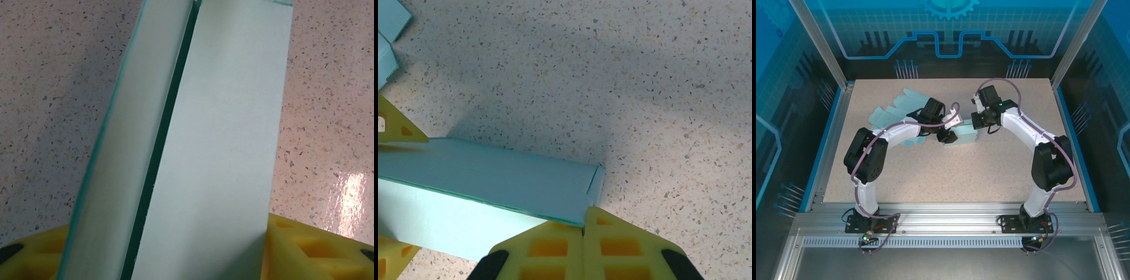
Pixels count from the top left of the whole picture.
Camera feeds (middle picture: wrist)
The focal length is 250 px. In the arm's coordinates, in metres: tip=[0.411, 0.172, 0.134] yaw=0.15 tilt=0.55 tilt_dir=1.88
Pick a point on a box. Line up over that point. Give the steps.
Box: at (497, 176)
Spot straight below the gripper: (597, 183)
Offset right in the image ≈ -0.044 m
Offset up in the image ≈ 0.016 m
Image right, in the arm's axes = (cos(yaw), sin(yaw)) = (cos(0.15), sin(0.15)) = (0.989, 0.149)
Image up, in the arm's axes = (-sin(yaw), cos(yaw)) = (-0.149, 0.989)
Move = offset right * image right + offset up * image up = -0.044 * (0.989, 0.149) + 0.016 * (-0.149, 0.989) = (-0.046, 0.009) m
New position = tip + move = (0.411, 0.172) + (-0.046, 0.009) = (0.365, 0.181) m
Distance to move = sqrt((-0.046)^2 + 0.009^2) = 0.047 m
Lined up before moving (within 0.02 m)? 0.047 >= 0.02, so no
